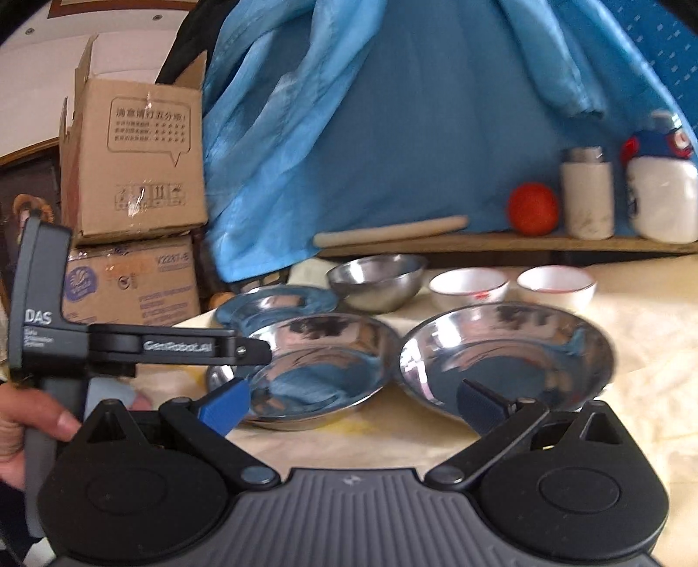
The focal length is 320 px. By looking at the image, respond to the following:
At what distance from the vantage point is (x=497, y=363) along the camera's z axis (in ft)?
0.75

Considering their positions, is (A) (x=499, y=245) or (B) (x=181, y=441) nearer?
(B) (x=181, y=441)

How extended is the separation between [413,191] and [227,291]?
32.0 centimetres

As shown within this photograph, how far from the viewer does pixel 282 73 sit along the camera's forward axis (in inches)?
14.20

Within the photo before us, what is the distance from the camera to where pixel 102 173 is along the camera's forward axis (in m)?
0.25

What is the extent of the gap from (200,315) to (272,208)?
0.629ft

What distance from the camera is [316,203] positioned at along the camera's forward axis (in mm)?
502

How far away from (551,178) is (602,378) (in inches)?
11.91

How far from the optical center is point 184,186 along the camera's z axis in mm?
338

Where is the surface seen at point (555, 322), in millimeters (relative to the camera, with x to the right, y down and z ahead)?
(159, 16, 219)

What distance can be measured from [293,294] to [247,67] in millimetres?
326

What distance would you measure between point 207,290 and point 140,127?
0.26 metres

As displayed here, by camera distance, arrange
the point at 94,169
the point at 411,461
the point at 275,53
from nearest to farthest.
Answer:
the point at 411,461
the point at 94,169
the point at 275,53

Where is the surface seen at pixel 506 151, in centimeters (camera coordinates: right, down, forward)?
(20.6, -20.4, 36.5)

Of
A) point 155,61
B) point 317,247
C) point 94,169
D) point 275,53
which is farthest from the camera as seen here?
point 155,61

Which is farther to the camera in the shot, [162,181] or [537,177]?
[537,177]

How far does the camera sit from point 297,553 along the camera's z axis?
0.04 meters

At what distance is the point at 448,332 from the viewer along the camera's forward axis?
0.869ft

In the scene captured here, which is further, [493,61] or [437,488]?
[493,61]

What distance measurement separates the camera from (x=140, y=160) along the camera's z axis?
283 millimetres

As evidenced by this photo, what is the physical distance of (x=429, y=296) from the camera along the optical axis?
40.5 centimetres

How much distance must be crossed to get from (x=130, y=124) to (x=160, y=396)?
0.30m

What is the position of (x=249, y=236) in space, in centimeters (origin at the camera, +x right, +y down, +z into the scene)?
(-15.2, -9.7, 44.7)
